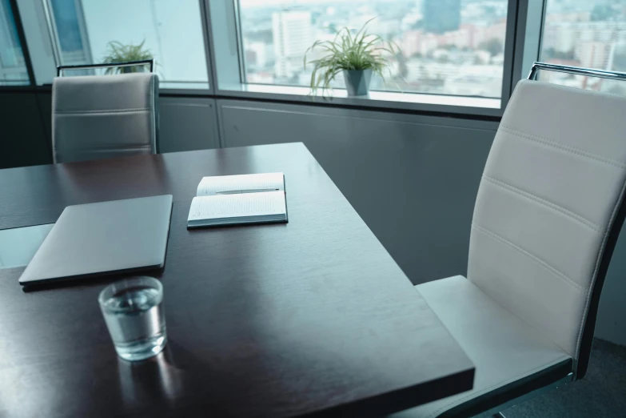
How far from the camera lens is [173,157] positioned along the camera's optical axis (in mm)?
1622

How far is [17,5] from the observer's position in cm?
292

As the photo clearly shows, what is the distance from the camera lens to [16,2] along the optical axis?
291 centimetres

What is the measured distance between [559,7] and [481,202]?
910 mm

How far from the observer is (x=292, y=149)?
5.40 ft

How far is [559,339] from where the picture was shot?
3.45 feet

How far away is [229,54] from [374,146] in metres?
0.97

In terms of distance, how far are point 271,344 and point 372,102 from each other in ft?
5.09

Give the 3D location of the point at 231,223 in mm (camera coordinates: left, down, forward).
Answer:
(168, 31, 1087)

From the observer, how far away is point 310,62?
236 centimetres

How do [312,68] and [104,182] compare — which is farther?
[312,68]

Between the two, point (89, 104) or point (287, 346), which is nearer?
point (287, 346)

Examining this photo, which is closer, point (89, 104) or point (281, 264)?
point (281, 264)

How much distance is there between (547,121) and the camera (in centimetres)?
109

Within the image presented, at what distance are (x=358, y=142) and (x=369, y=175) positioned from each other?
0.14 meters

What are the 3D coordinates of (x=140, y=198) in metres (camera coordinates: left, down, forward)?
(0.41, -0.03, 1.24)

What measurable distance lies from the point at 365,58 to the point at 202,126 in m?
0.94

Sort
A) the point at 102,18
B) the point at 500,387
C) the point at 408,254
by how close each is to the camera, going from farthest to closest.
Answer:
the point at 102,18 → the point at 408,254 → the point at 500,387

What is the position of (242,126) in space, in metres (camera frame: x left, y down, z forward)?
(0.34, -0.39, 2.52)

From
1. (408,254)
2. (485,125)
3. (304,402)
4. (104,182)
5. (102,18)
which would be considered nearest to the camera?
(304,402)

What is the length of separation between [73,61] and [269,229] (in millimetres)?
2600

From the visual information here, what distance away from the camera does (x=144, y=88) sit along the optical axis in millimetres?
1798

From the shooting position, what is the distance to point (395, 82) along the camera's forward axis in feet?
7.38
